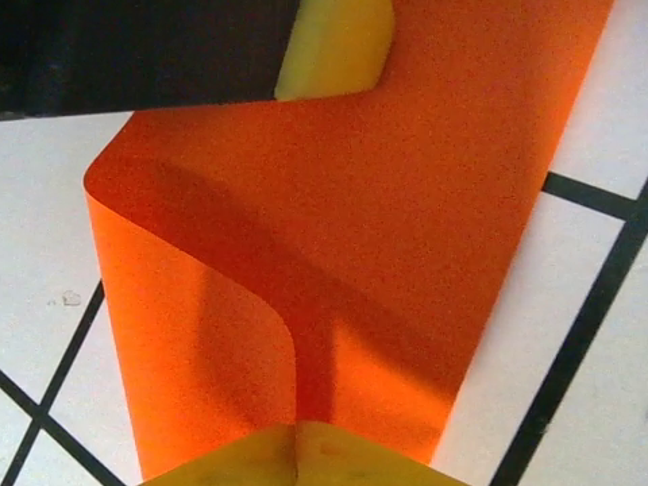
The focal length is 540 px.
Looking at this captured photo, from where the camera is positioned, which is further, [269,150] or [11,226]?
[11,226]

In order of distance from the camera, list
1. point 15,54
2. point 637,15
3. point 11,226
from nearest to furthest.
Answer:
point 15,54 → point 637,15 → point 11,226

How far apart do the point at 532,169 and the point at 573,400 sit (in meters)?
0.041

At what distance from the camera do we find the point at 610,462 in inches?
3.48

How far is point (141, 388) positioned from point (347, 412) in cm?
5.0

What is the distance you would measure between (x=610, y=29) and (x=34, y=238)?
146 millimetres

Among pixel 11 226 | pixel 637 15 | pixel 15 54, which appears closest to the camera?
pixel 15 54

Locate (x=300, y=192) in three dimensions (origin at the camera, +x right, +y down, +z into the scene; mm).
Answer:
(-5, -11, 116)

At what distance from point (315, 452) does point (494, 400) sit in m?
0.037

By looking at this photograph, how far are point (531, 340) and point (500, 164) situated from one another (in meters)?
0.033

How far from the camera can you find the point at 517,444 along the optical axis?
0.093 m

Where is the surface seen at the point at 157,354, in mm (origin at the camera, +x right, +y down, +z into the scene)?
(-38, 26, 119)

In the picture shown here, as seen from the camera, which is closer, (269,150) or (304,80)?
(304,80)

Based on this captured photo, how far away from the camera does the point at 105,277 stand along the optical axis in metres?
0.129

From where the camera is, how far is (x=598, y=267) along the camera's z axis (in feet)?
0.312

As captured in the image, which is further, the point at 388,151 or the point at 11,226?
the point at 11,226

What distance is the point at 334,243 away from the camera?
0.365 feet

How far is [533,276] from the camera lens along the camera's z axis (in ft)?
0.322

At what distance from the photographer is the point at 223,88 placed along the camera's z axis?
0.260 ft

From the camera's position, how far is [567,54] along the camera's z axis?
10.3 centimetres

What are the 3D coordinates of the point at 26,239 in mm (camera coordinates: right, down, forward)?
(-85, -1, 145)

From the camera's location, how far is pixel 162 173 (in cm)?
12.9
